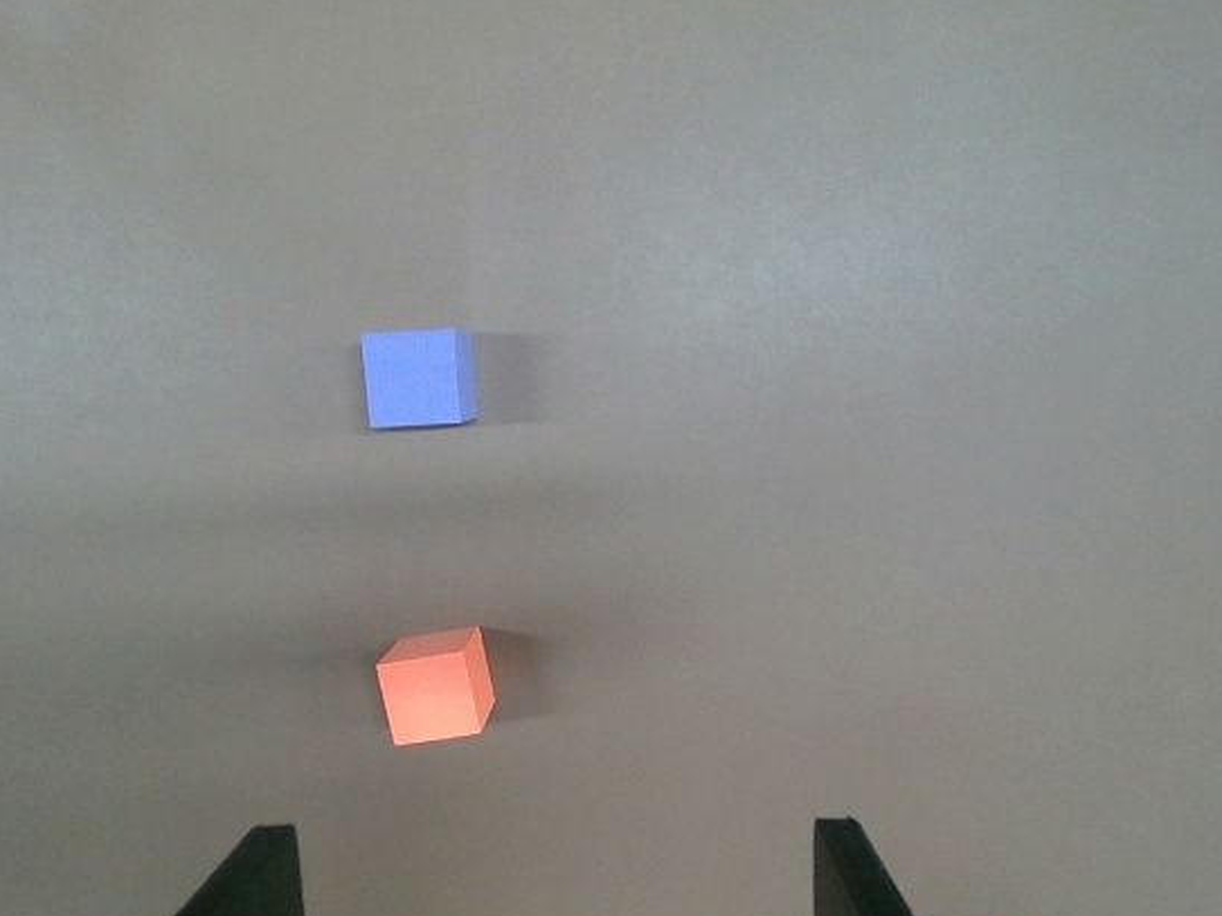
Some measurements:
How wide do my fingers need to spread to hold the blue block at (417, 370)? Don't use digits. seven centimetres
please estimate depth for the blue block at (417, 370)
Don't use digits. fifty-five centimetres
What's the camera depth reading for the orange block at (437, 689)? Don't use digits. fifty-nine centimetres
